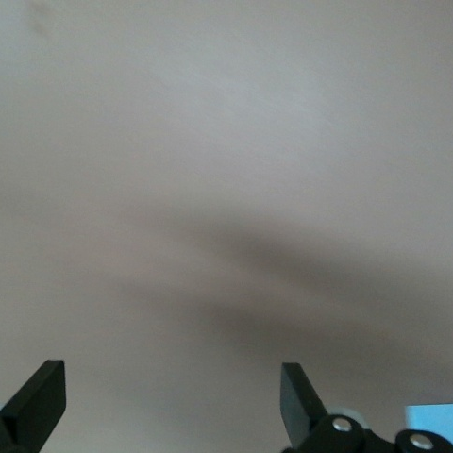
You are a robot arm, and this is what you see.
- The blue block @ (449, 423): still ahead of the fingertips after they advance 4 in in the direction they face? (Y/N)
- Y
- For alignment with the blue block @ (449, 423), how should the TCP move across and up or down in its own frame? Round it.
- Right 10 in, then down 6 in
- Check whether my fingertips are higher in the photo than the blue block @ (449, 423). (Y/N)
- Y
